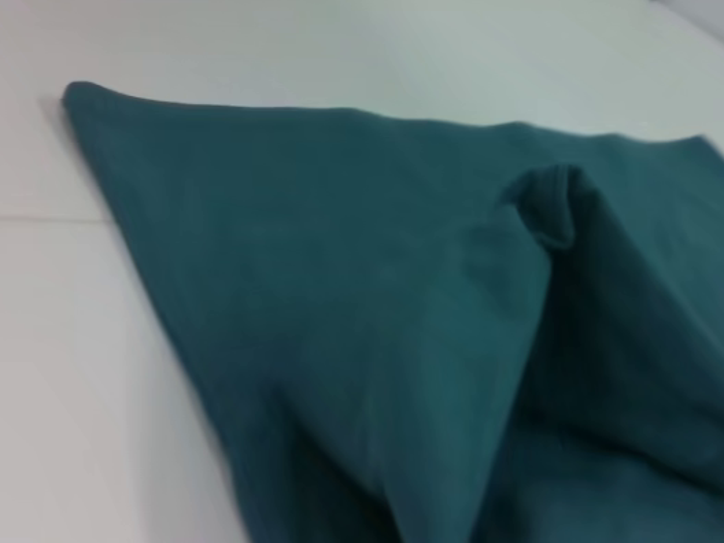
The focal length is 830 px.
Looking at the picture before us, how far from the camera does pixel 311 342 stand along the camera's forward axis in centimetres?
32.7

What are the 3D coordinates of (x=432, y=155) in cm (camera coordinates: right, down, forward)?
(4.4, -7.3, 52.1)

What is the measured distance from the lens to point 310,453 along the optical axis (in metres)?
0.294

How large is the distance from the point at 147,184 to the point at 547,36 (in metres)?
0.560

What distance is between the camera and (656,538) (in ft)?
1.022

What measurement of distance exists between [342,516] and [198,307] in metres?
0.105

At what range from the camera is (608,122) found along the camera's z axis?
68.8cm

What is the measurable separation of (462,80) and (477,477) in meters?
0.455

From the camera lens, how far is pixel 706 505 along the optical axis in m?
0.334

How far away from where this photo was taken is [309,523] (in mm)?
271

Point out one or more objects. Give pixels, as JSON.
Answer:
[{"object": "shirt", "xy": [399, 280]}]

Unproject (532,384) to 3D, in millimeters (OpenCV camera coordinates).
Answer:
(72, 48, 351)

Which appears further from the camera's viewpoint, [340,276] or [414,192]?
[414,192]

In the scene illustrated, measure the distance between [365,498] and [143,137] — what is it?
235 millimetres

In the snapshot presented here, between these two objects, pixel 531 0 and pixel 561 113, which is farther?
pixel 531 0

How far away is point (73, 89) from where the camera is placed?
1.462ft

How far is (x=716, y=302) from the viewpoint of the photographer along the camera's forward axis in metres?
0.482

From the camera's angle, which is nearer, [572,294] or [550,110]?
[572,294]
